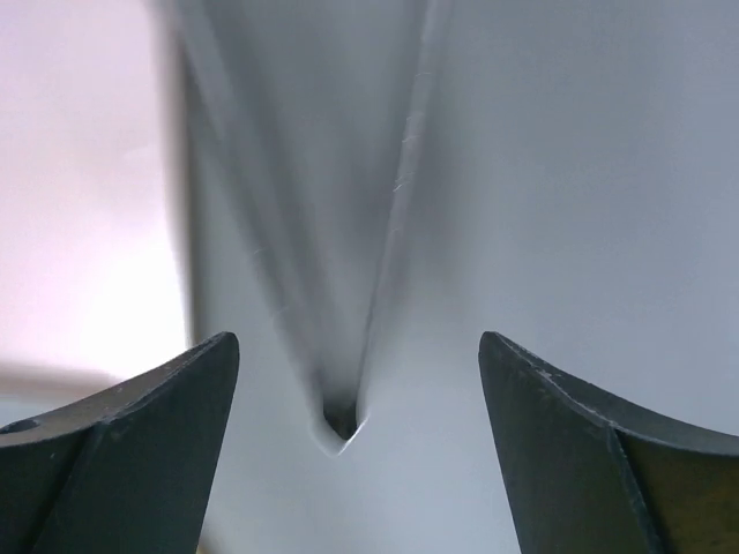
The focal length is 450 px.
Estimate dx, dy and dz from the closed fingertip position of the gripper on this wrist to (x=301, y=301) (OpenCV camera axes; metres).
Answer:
(-0.025, -0.011, 0.047)

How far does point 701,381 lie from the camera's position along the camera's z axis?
194 millimetres

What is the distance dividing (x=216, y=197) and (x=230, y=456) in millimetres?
131

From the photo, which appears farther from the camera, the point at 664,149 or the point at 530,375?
the point at 664,149

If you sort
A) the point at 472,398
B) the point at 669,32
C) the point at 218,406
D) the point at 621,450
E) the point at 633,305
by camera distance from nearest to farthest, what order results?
the point at 621,450 → the point at 218,406 → the point at 669,32 → the point at 633,305 → the point at 472,398

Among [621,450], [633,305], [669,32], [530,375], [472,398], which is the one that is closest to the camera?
[621,450]

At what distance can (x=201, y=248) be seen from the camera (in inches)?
7.52

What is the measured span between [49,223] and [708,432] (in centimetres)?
23.3

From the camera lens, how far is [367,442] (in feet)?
0.717

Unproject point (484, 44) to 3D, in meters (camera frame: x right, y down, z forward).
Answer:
(0.040, -0.082, 0.156)

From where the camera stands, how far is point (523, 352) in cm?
12.5

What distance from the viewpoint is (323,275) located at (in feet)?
0.626

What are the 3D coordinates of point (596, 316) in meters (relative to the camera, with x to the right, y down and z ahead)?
(0.095, 0.015, 0.188)

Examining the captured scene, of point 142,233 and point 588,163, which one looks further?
point 142,233

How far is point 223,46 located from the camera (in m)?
0.163

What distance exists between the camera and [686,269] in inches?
7.02

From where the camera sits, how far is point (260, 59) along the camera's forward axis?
0.537 feet

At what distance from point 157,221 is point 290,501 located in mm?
156

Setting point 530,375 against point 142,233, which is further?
point 142,233

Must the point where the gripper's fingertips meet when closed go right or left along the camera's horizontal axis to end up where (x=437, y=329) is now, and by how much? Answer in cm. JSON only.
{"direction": "right", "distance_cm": 3.3}

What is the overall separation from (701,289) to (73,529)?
0.702 feet

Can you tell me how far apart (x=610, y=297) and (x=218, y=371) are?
154 mm

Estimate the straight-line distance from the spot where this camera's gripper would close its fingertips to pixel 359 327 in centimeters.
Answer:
4.9

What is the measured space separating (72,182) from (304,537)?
20.8 cm

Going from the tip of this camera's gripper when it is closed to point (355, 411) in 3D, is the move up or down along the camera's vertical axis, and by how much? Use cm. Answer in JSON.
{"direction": "down", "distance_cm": 4.1}

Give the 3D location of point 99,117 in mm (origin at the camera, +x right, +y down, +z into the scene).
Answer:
(-106, -64, 176)

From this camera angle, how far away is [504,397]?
12.3 cm
